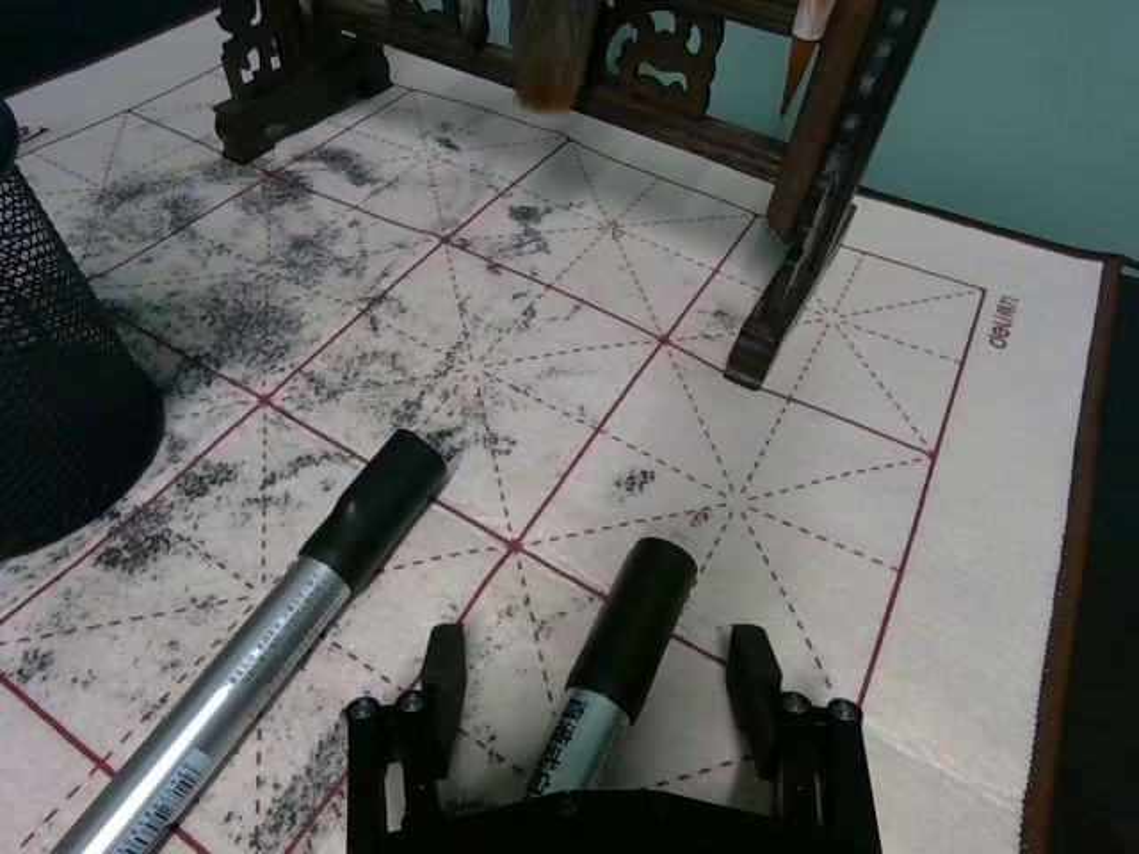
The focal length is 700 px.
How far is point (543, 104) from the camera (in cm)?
24.5
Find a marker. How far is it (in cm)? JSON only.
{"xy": [129, 819], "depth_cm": 14.5}
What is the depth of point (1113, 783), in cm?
16.7
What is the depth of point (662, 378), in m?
0.25
